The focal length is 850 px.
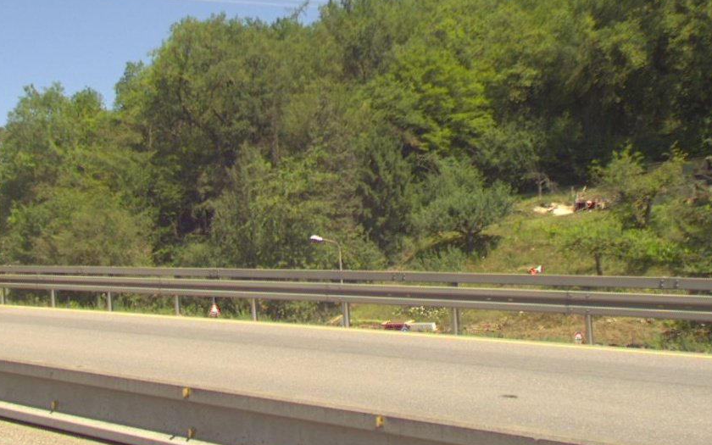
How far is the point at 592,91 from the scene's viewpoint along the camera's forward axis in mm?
73246

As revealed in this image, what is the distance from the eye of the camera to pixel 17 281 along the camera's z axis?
61.9ft

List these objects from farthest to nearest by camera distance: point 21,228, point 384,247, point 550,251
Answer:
1. point 384,247
2. point 550,251
3. point 21,228

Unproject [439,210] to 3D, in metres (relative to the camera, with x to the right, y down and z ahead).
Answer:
(5.80, -0.82, 62.56)

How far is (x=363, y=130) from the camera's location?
64.8 metres

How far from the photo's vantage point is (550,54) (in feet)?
238

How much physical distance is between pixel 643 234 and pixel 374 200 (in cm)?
1822

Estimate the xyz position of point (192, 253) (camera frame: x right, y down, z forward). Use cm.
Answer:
(-1184, 218, 6033)

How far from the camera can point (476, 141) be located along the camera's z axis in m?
80.6

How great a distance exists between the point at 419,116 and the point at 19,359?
208ft

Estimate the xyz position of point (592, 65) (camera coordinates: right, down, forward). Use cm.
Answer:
(1866, -1229, 7216)

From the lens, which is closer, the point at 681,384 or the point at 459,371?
the point at 681,384

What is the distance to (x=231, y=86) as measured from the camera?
7855 centimetres

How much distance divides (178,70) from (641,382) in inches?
2700

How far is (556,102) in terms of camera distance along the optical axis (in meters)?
75.3

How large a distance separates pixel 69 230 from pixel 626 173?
141 feet

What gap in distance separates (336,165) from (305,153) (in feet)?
17.5

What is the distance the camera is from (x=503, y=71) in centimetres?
7755

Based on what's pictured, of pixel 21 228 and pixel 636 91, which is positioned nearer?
pixel 21 228

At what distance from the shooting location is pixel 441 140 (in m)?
72.7

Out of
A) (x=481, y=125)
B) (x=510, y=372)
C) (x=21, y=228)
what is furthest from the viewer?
(x=481, y=125)

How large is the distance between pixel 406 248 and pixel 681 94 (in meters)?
24.9

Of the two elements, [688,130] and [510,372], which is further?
[688,130]
